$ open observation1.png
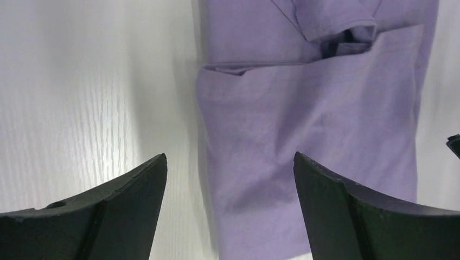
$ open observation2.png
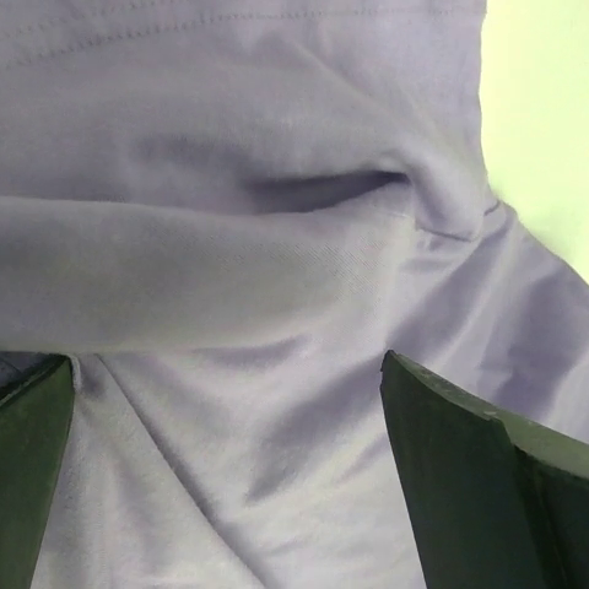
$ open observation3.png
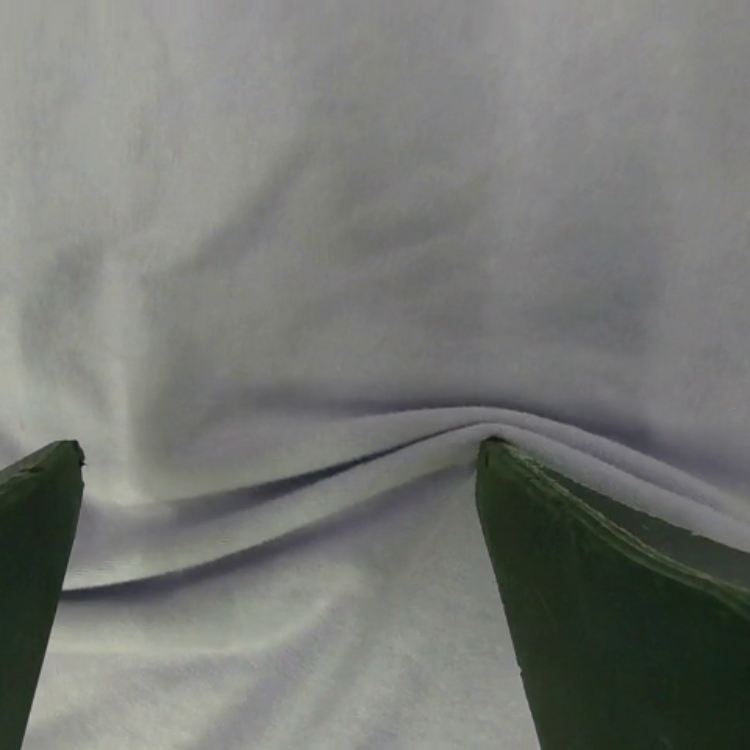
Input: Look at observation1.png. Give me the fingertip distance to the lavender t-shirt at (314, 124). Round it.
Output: 5 inches
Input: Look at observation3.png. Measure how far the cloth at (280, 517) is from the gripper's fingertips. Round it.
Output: 1 inch
